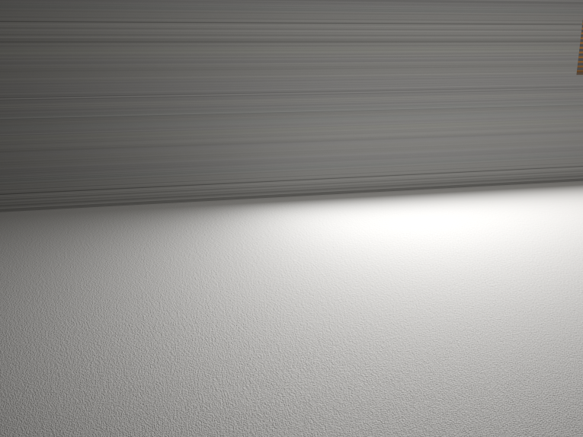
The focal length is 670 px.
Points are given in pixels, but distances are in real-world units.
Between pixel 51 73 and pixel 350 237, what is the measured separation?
1.68m

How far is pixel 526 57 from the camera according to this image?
3.81m

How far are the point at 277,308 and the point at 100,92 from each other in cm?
157

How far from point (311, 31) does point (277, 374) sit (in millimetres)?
1999

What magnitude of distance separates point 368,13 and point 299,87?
0.54 meters

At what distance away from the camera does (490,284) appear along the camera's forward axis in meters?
2.77

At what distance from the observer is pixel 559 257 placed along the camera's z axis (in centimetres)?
304

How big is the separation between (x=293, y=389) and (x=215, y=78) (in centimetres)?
191

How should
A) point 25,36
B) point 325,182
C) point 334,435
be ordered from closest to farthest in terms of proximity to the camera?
point 334,435 < point 25,36 < point 325,182

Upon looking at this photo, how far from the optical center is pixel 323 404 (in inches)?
79.1

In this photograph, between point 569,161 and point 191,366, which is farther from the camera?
point 569,161

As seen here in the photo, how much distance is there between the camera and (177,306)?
2553 millimetres

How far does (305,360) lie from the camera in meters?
2.22

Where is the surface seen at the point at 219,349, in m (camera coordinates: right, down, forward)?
(-0.23, 0.43, 2.28)

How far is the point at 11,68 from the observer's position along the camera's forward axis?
3.25 metres

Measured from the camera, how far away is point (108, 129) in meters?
3.45

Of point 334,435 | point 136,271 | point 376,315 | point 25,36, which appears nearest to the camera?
point 334,435

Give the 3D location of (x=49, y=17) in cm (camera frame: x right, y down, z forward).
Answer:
(-118, -98, 320)

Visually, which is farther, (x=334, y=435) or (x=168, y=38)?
(x=168, y=38)

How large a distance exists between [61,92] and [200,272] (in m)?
1.26

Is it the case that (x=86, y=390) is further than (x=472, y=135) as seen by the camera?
No

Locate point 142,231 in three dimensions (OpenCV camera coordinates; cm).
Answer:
(-71, 6, 325)

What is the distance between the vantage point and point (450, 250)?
122 inches
